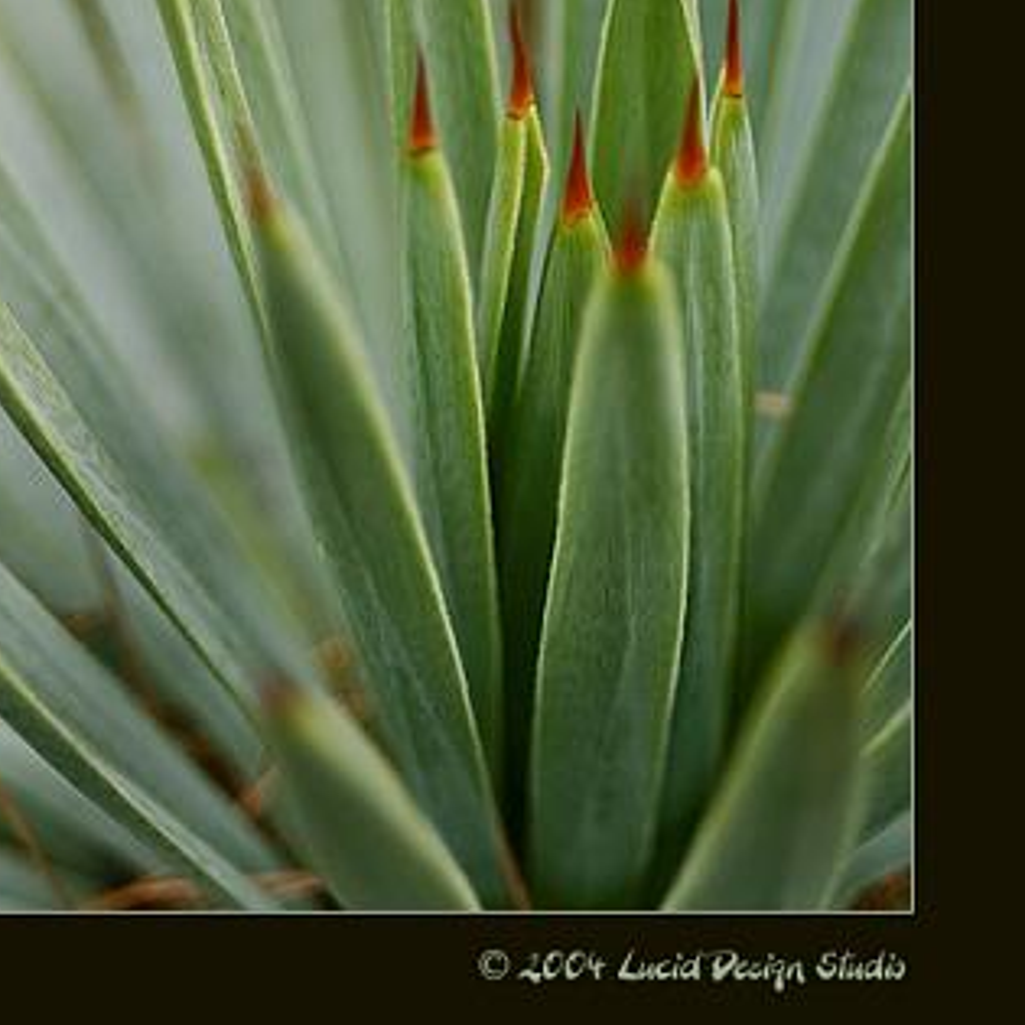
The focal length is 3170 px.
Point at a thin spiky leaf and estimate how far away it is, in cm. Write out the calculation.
Position in the image: (379, 545)
Endpoints: (274, 200), (489, 902)
Size in the image = √((489 − 274)² + (902 − 200)²) = 734 px
Real size ≈ 13.4 cm
Distance = focal length × real size ÷ size in the image = 3170 × 13.4 ÷ 734 = 57.9 cm
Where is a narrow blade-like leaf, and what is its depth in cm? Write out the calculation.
Position in the image: (710, 479)
Endpoints: (665, 876), (697, 95)
Size in the image = √((697 − 665)² + (876 − 95)²) = 782 px
Real size ≈ 14.7 cm
Distance = focal length × real size ÷ size in the image = 3170 × 14.7 ÷ 782 = 59.6 cm
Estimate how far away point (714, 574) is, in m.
0.610
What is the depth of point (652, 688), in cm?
59.2
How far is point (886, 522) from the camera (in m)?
0.642
